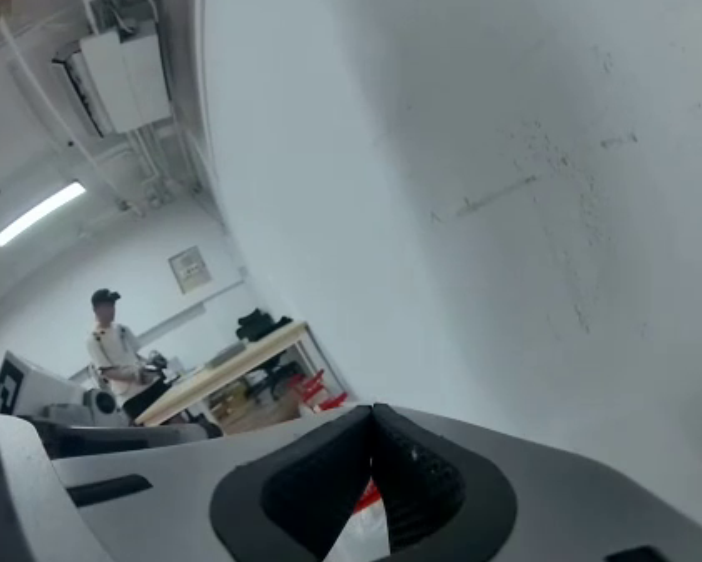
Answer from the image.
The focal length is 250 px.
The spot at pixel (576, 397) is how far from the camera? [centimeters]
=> 19.5 cm
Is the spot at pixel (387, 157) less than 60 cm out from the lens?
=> yes
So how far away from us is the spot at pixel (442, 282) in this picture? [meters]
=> 0.317 m
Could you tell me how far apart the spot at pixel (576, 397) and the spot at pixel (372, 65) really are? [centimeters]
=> 43.2 cm
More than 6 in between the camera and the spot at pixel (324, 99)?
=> yes
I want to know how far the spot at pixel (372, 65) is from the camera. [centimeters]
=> 23.6 cm
